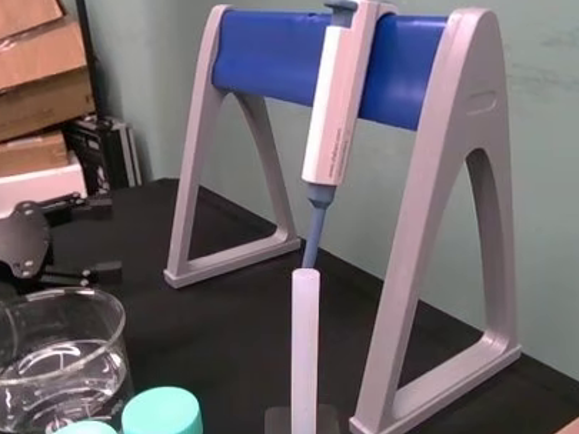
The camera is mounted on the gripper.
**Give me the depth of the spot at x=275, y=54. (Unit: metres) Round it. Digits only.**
0.45

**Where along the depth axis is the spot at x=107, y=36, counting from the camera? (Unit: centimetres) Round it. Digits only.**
170

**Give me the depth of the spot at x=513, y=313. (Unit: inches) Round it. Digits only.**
17

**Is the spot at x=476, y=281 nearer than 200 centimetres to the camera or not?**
yes

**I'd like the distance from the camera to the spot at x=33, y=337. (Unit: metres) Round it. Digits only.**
0.35

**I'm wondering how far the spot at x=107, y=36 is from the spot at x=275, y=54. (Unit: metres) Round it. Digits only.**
1.42

